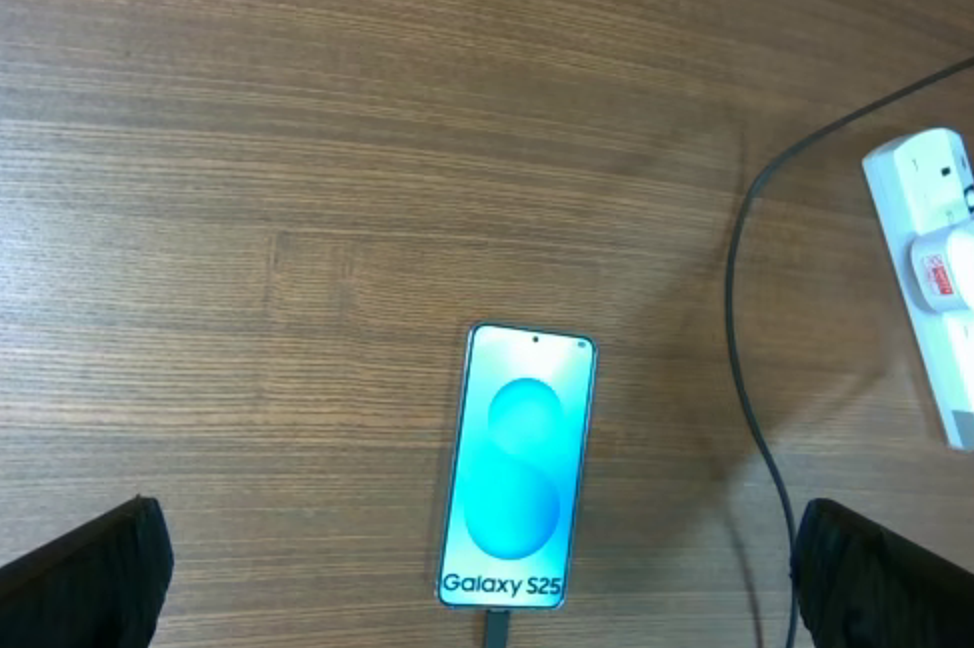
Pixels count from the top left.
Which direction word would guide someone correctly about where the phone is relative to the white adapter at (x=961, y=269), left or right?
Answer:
left
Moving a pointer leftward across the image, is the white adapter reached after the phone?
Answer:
no
